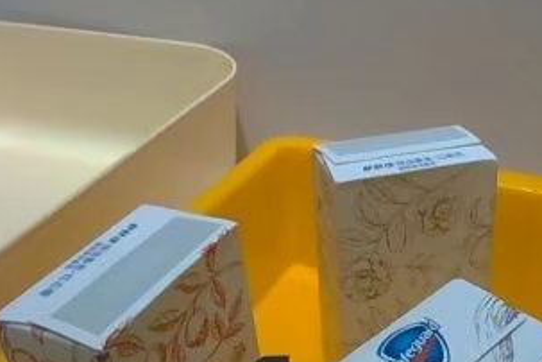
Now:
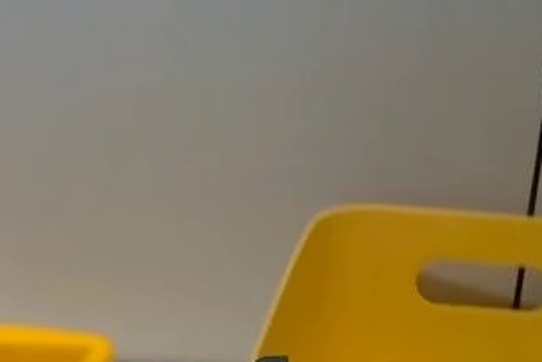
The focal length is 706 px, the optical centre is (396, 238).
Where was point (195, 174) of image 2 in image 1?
out of view
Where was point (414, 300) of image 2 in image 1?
out of view
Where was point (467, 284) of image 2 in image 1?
out of view
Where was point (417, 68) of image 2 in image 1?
out of view
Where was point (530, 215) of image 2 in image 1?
out of view
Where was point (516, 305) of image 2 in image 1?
out of view
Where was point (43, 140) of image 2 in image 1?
out of view
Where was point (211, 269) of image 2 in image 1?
out of view
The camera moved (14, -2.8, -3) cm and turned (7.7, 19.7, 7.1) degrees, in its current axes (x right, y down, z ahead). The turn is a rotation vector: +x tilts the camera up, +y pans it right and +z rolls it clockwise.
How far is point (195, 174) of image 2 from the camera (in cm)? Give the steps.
Match in image 1: out of view, so can't triangulate
Estimated depth ≈ 39.6 cm
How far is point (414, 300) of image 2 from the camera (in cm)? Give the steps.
Match in image 1: out of view, so can't triangulate
Estimated depth ≈ 41.6 cm
